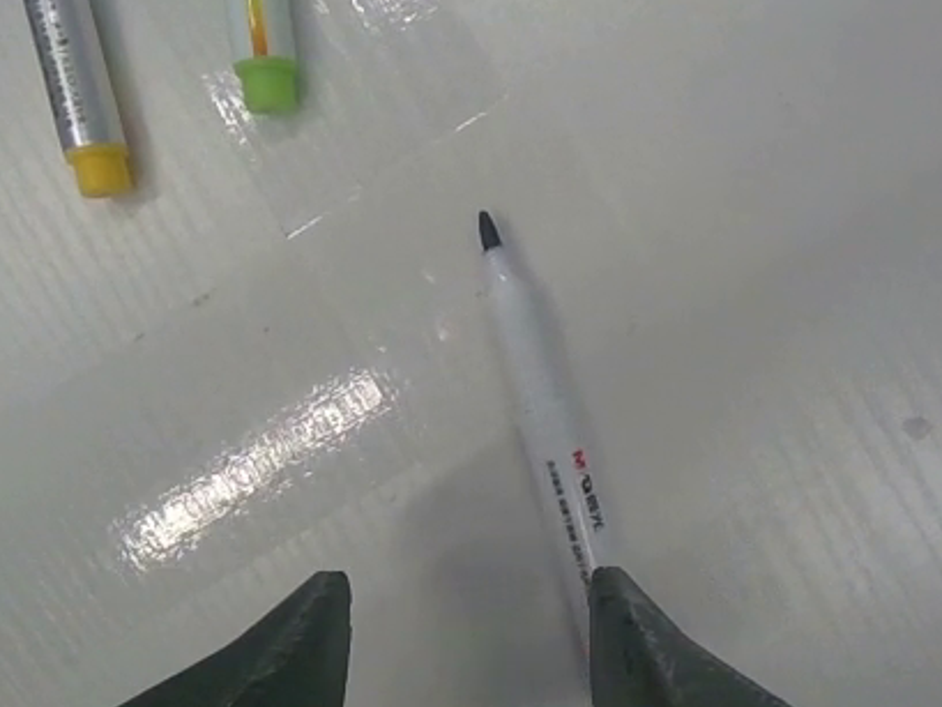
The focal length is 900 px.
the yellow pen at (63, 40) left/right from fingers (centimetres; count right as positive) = -7.0
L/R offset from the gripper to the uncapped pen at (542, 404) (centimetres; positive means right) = 1.3
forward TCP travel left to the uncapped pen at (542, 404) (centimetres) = 3.5
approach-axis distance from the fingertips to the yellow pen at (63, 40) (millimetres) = 73
